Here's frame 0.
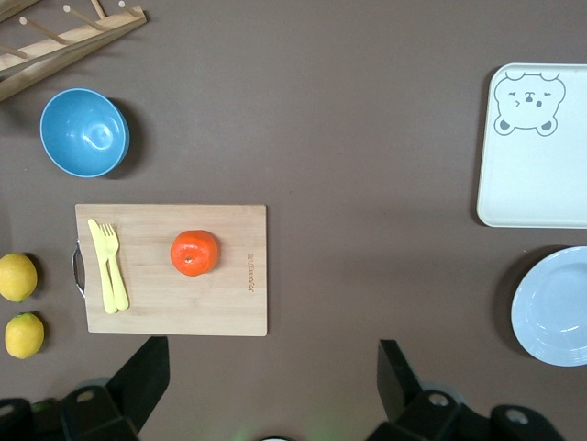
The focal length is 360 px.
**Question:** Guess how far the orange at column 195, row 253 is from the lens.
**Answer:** 56.1 cm

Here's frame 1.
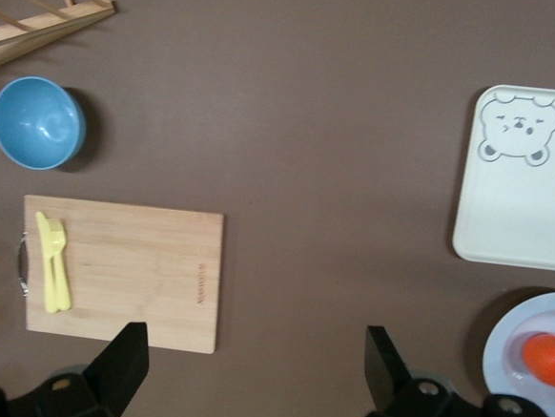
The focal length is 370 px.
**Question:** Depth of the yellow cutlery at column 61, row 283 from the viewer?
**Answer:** 61.6 cm

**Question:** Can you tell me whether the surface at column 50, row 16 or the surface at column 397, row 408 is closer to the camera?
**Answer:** the surface at column 397, row 408

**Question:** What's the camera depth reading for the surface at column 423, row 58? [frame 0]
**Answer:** 57.5 cm

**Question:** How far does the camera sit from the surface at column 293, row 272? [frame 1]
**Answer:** 60.4 cm

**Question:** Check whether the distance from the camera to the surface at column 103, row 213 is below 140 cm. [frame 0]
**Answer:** yes

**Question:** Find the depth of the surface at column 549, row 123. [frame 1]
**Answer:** 54.2 cm

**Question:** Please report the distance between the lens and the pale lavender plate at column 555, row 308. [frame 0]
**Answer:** 63.4 cm

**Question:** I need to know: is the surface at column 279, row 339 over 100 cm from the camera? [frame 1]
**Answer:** no

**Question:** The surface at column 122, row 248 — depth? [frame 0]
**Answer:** 62.1 cm

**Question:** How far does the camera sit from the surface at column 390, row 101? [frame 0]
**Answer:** 58.6 cm

